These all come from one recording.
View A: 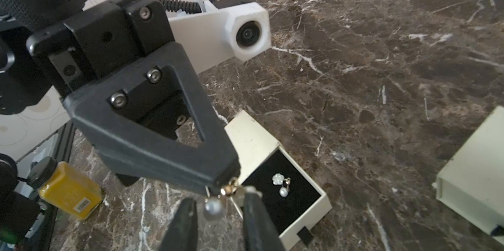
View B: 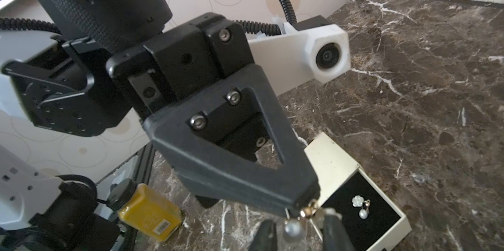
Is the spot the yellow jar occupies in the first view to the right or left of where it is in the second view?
Left.

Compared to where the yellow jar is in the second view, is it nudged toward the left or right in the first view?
Left.

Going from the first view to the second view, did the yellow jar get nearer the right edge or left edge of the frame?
Right edge.

